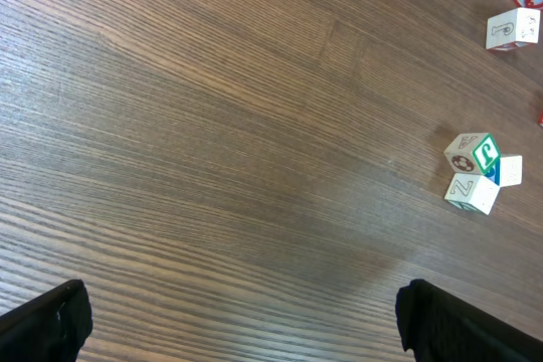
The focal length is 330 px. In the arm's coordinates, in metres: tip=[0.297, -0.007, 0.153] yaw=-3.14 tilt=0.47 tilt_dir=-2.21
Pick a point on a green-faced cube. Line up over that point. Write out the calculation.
Green-faced cube: at (473, 154)
Where the gripper would land: (184, 206)
Error right in the image ≈ 0.262 m
Error up in the image ≈ 0.044 m
Image right, in the arm's axes = (cos(yaw), sin(yaw)) = (cos(-3.14), sin(-3.14)) = (-1.000, -0.002)
Image up, in the arm's axes = (-sin(yaw), cos(yaw)) = (0.002, -1.000)
Move = error right × image right + error up × image up = 0.262 × (-1.000, -0.002) + 0.044 × (0.002, -1.000) = (-0.262, -0.045) m
New position = tip + move = (0.297, -0.007) + (-0.262, -0.045) = (0.035, -0.052) m
Length of the move = √((-0.262)² + (-0.045)²) = 0.266 m
Lined up before the move (within 0.02 m)? 0.266 ≥ 0.02, so no
